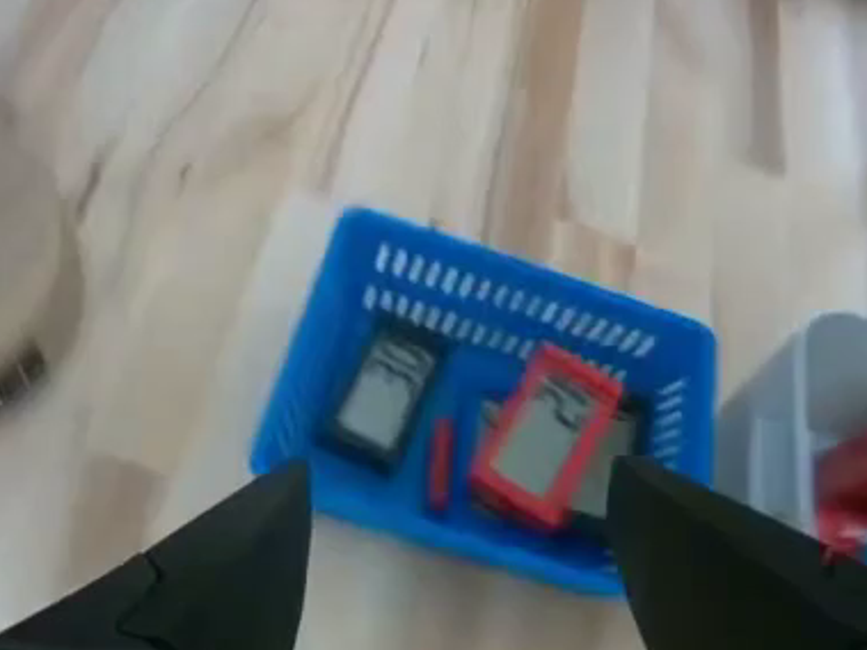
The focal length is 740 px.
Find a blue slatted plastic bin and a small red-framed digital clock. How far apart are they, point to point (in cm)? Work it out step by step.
Blue slatted plastic bin: at (502, 305), depth ≈ 30.1 cm
Small red-framed digital clock: at (527, 470), depth ≈ 26.3 cm
Difference in the image plane ≈ 6.1 cm
Depth difference = 30.1 - 26.3 = 3.8 cm
Distance = sqrt(difference in the image plane^2 + depth difference^2) = sqrt(6.1^2 + 3.8^2) = 7.2 cm
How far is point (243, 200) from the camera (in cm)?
34.4
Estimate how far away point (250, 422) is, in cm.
29.8
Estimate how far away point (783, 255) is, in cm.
39.7
